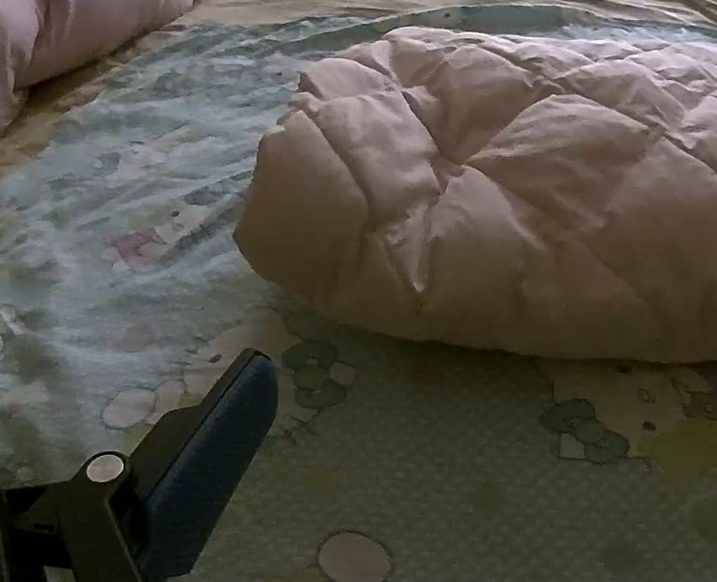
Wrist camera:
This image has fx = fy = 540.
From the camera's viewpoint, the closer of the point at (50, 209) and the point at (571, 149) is the point at (571, 149).
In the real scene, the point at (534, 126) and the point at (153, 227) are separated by 0.30 m, point to point.
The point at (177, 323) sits 0.33 m from the camera.
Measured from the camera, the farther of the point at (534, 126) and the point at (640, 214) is the point at (534, 126).
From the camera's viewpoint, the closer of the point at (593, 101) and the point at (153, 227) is the point at (593, 101).
